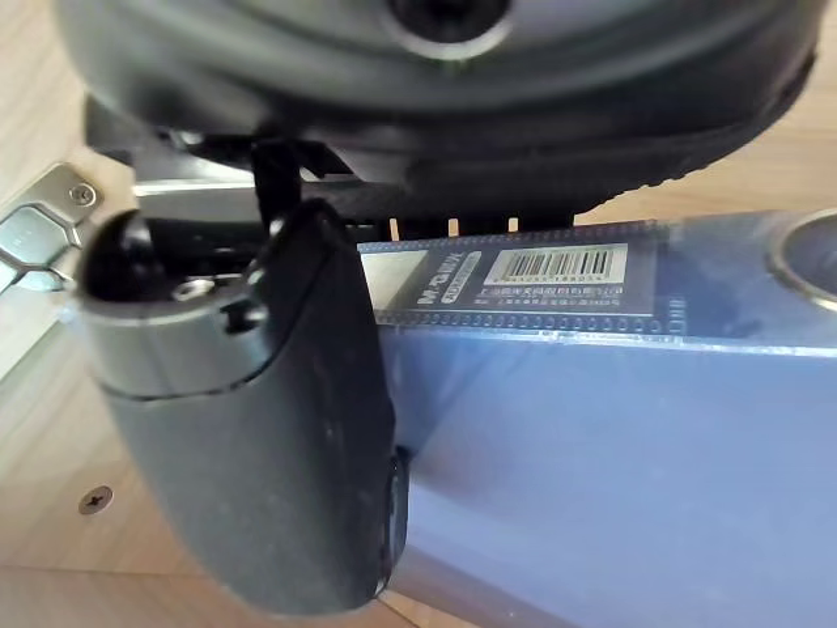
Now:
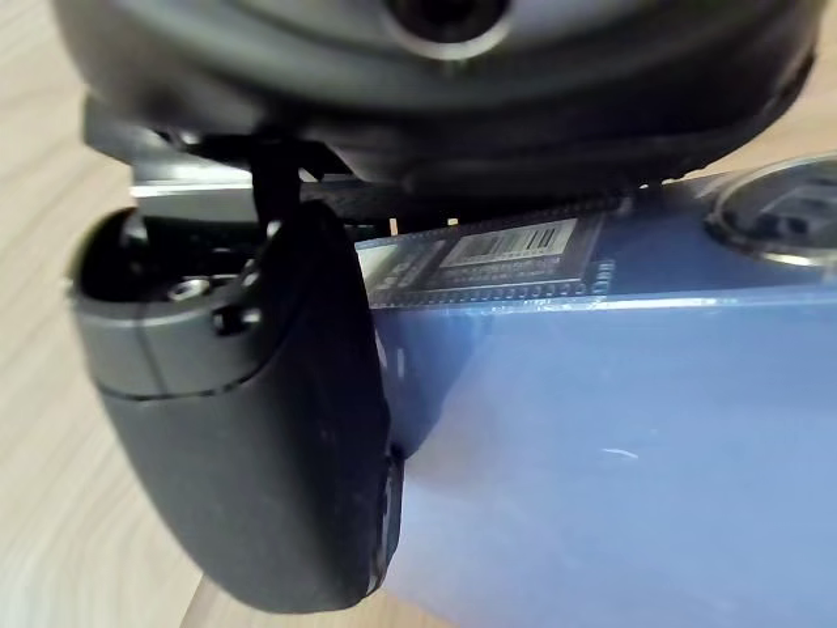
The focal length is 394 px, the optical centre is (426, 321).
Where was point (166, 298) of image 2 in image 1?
on the gripper
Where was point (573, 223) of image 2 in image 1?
moved
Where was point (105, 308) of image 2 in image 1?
on the gripper
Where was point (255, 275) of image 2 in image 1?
on the gripper
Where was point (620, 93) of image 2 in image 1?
on the gripper
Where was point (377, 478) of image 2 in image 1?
on the gripper
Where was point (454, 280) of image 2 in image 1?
moved
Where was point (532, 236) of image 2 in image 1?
moved
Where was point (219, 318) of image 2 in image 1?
on the gripper
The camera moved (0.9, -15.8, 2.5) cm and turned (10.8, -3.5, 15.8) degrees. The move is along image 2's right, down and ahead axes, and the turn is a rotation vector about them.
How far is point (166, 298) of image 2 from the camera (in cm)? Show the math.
Same point in image 1: it moves with the camera, so can't triangulate
Depth by eye ≈ 5.7 cm
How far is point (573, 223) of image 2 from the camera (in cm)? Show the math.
Same point in image 1: it moved, so can't triangulate
Depth by eye ≈ 8.4 cm
